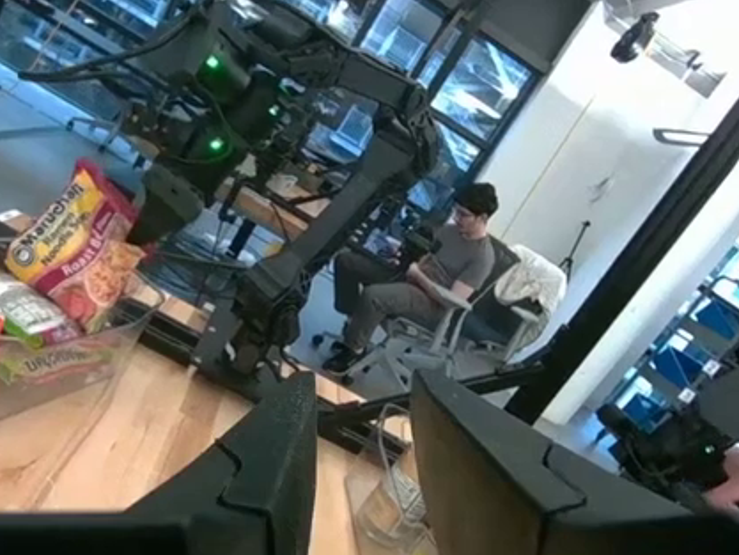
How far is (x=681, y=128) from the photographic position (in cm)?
441.8

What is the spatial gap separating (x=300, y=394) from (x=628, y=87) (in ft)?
16.116

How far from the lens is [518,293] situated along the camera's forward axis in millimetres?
3660

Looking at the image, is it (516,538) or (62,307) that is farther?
(62,307)

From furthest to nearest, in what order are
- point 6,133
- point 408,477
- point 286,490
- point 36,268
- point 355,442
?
point 6,133 → point 355,442 → point 408,477 → point 36,268 → point 286,490

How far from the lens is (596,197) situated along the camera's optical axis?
4578 millimetres

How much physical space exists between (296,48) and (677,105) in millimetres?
4621

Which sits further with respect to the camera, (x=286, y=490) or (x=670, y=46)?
(x=670, y=46)

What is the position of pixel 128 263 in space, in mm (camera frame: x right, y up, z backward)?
(-239, 14, -550)

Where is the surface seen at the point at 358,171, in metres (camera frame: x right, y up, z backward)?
(-0.015, 0.135, -0.738)

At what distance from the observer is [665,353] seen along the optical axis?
4523 mm

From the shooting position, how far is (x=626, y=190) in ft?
14.957

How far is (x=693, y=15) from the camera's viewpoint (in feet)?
13.363

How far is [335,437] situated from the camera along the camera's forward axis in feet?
2.549

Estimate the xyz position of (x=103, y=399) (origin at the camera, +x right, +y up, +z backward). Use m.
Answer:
(-0.277, -0.127, -0.571)

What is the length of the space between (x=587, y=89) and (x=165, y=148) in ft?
14.691

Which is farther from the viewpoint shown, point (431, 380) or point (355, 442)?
point (355, 442)

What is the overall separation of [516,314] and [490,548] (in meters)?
3.626

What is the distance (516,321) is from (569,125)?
1.772 m

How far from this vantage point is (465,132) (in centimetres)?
453.0

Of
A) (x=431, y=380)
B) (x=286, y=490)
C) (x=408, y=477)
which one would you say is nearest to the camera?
(x=286, y=490)

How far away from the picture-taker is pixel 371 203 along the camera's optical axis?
742 mm

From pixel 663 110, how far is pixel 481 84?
4.375 feet
